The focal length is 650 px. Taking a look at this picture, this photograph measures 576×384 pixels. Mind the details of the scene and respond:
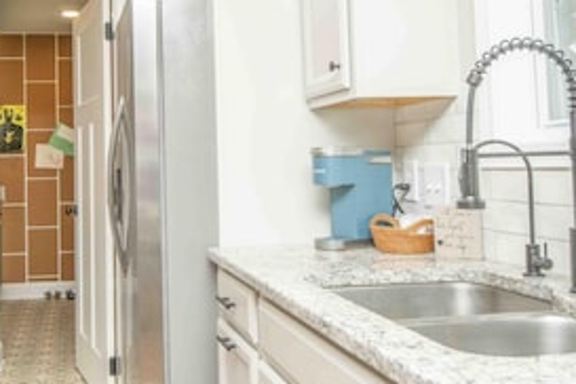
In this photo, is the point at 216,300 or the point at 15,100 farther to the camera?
the point at 15,100

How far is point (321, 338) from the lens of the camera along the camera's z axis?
1.29 m

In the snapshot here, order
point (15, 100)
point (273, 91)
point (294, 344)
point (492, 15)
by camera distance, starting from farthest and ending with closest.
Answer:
1. point (15, 100)
2. point (273, 91)
3. point (492, 15)
4. point (294, 344)

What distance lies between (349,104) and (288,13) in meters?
0.37

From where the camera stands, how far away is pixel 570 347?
1386 millimetres

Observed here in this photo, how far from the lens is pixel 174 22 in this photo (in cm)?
203

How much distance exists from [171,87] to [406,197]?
843 millimetres

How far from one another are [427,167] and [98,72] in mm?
1623

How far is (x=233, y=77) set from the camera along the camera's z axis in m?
2.13

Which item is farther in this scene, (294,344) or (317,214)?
(317,214)

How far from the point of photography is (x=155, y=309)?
2057mm

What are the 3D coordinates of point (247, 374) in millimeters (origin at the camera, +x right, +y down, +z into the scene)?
(-116, 472, 1763)

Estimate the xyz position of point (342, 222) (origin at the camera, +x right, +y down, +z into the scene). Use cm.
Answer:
(16, 9, 219)

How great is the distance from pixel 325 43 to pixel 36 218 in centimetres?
450

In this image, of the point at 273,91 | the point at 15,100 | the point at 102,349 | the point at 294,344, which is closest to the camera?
the point at 294,344

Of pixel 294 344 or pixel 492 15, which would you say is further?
pixel 492 15

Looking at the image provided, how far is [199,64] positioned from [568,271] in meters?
1.15

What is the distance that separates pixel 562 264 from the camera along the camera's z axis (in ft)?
5.47

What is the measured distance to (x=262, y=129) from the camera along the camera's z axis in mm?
2184

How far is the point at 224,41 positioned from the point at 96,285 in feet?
5.16

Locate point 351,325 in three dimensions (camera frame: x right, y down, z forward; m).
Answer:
(0.09, 0.22, 1.15)

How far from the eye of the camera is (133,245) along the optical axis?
2.15 metres

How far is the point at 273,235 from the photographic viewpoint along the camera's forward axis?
2209 mm
